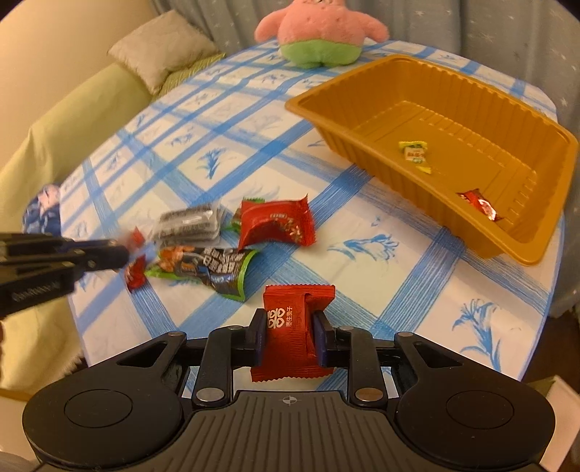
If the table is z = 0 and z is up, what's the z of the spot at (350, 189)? ~0.000 m
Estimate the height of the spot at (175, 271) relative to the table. ~0.015 m
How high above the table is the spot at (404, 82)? ~0.034 m
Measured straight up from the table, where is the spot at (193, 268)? ~0.020 m
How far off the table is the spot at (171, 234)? ~0.020 m
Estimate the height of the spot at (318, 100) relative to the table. ~0.052 m
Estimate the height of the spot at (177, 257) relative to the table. ~0.026 m
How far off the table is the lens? ~0.194 m
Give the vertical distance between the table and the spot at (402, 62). ~0.062 m
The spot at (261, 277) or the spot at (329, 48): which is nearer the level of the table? The spot at (261, 277)
